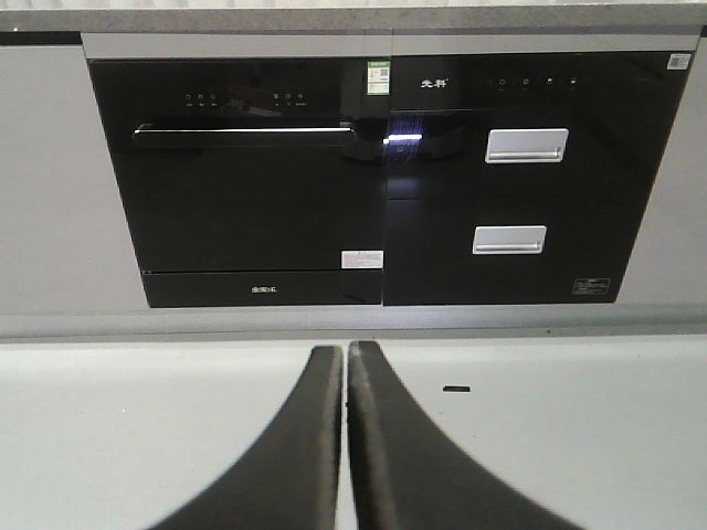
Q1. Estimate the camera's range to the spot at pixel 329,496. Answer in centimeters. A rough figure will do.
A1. Roughly 7 cm.

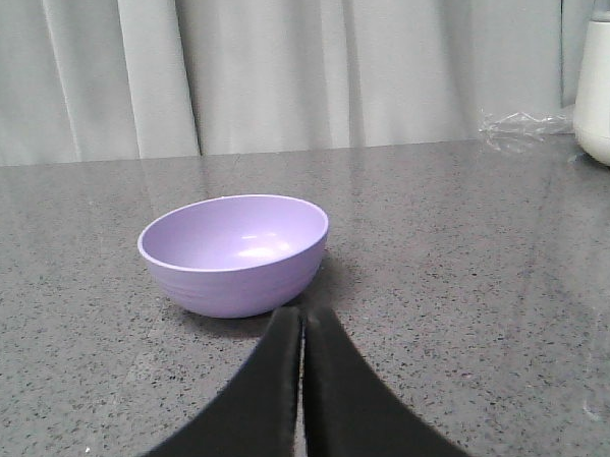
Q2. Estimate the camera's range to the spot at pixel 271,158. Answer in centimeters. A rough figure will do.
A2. Roughly 75 cm.

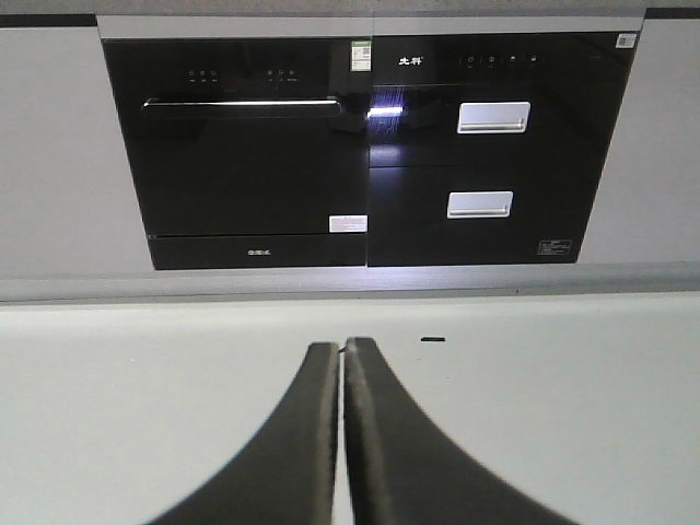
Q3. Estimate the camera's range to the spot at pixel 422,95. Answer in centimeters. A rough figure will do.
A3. Roughly 123 cm.

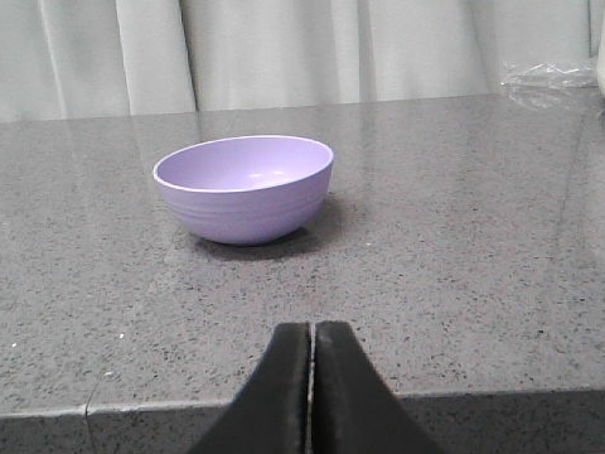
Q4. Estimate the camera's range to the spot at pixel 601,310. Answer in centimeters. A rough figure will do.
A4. Roughly 35 cm.

